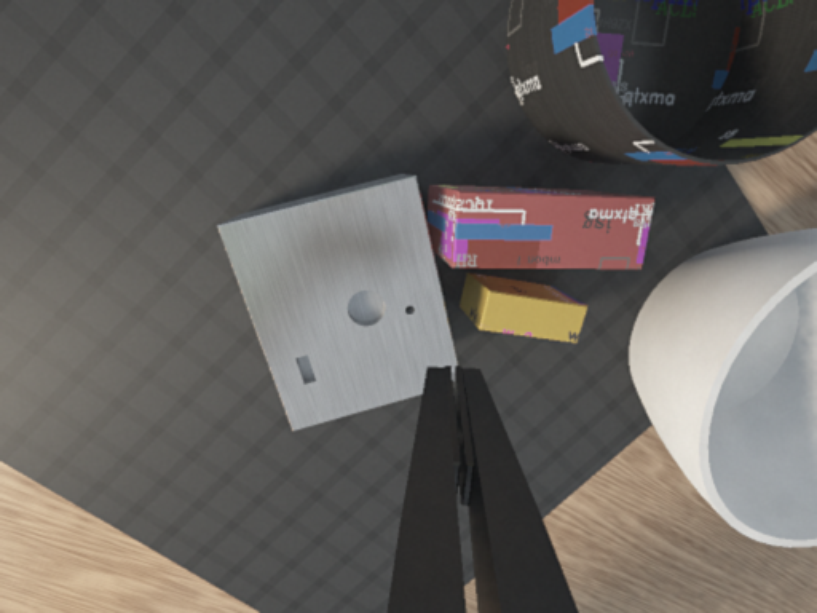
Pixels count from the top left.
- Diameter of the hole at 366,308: 0.018m
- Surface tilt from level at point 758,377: 1 degree
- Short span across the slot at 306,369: 0.006m
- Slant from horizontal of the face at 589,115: 90 degrees
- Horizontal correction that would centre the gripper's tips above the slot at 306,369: 0.061m
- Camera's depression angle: 71 degrees
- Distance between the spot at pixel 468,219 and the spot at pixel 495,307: 0.057m
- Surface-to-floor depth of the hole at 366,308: 0.007m
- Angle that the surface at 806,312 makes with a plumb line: 23 degrees
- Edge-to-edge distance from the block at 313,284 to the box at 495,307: 0.016m
